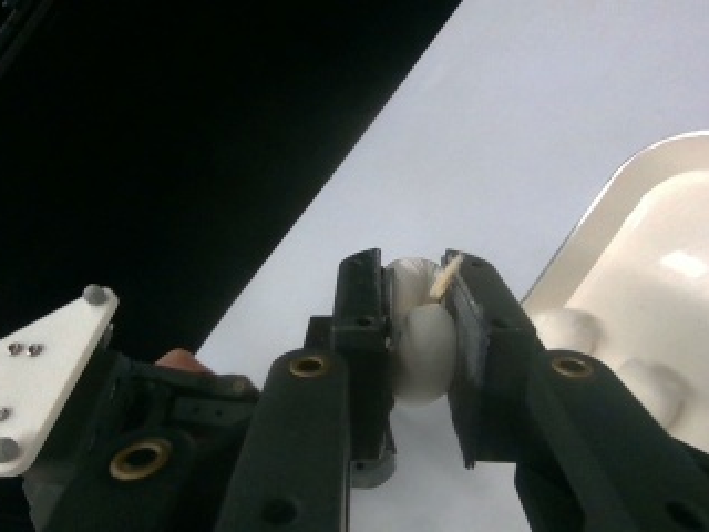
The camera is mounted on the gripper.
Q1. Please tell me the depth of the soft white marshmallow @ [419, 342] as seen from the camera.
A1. Roughly 9.1 cm from the viewpoint.

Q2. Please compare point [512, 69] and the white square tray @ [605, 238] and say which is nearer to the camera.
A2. Pretty sure it's the white square tray @ [605, 238].

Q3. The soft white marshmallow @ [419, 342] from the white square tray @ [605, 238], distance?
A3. ~17.3 cm

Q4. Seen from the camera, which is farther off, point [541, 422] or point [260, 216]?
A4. Farther: point [260, 216]

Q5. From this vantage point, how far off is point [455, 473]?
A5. I'd estimate 22.5 cm.

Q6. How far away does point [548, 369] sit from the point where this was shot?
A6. 7.1 cm from the camera.

